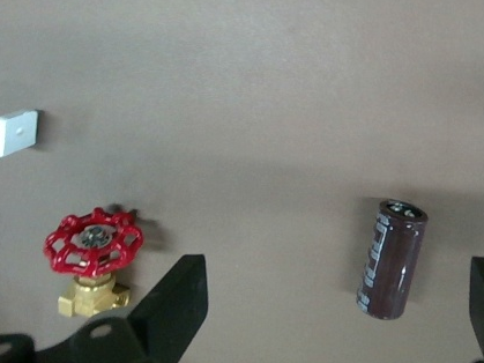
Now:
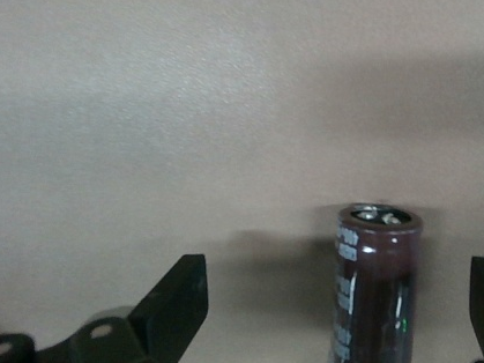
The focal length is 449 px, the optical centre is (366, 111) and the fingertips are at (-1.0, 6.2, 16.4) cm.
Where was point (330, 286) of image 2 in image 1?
[366, 245]
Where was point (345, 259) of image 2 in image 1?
[378, 231]
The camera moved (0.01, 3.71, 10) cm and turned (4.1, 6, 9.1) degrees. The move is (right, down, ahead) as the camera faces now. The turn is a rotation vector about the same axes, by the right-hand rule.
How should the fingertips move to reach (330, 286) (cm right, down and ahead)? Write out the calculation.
Same point in image 1: (366, 245)
Lens distortion: small
Without the rotation = (366, 245) rotated by (-4.1, -6, -9.1) degrees = (343, 283)
Shift in x = 343 − 330 = 13 px
Pixels from centre = 343 − 366 = -23 px
Depth = (focal length × move right − pixels from centre × move ahead) / shift = (449 × 0.01 − (-23) × 10) / 13 = (4.49 − (-230)) / 13 = 234.49 / 13 = 18.0 cm
Right of the camera = (x − centre x) × depth / focal length = (330 − 366) × 18.0 / 449 = -1.4 cm
Down from the camera = (y − centre y) × depth / focal length = (286 − 111) × 18.0 / 449 = 7.0 cm
From the fingertips = (right, down, depth) − fingertips = (-1.4, 7.0, 18.0) − (-1.0, 6.2, 16.4) = (-0.4, 0.8, 1.6) cm
Between the fingers? maybe
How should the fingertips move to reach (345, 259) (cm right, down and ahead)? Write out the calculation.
Same point in image 1: (378, 231)
Lens distortion: small
Without the rotation = (378, 231) rotated by (-4.1, -6, -9.1) degrees = (353, 266)
Shift in x = 353 − 345 = 8 px, too small to triangulate
Depth by eye ≈ 14.5 cm
Right of the camera = (x − centre x) × depth / focal length = (345 − 366) × 14.5 / 449 = -0.7 cm
Down from the camera = (y − centre y) × depth / focal length = (259 − 111) × 14.5 / 449 = 4.8 cm
From the fingertips = (right, down, depth) − fingertips = (-0.7, 4.8, 14.5) − (-1.0, 6.2, 16.4) = (0.3, -1.4, -1.9) cm
Between the fingers? maybe
